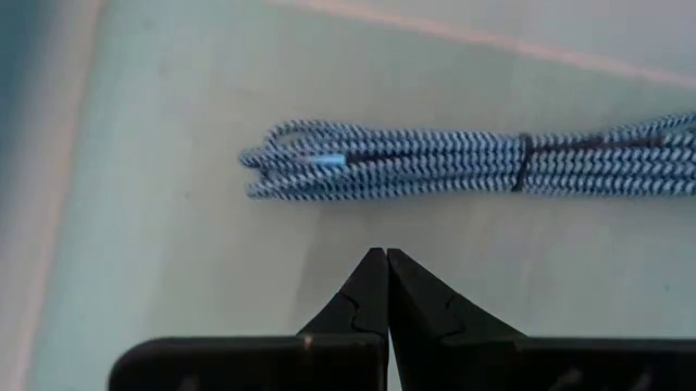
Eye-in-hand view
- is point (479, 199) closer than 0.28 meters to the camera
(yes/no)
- Yes.
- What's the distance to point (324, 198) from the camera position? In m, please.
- About 0.110 meters.
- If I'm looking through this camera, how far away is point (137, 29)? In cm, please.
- About 11.9 centimeters.
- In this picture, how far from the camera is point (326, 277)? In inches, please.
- About 4.7 inches.
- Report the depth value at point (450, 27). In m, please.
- About 0.115 meters.
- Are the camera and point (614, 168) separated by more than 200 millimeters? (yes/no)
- No.
